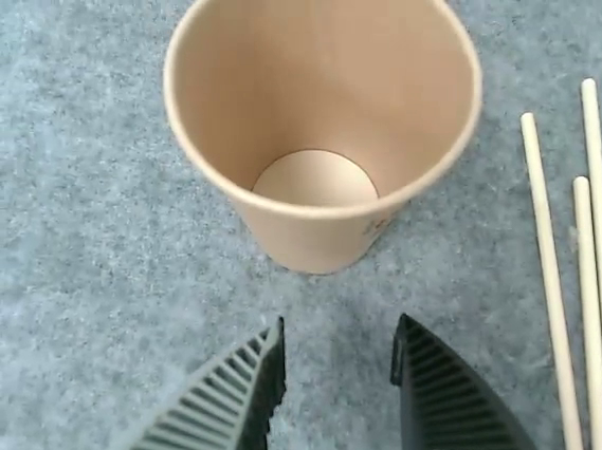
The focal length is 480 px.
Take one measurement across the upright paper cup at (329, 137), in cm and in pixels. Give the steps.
True size ~ 6.4 cm
Edges: (176, 137), (470, 137)
Apparent size = 470 - 176 = 294 px
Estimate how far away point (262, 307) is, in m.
0.185
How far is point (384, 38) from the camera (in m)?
0.135
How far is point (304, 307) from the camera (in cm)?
18.6
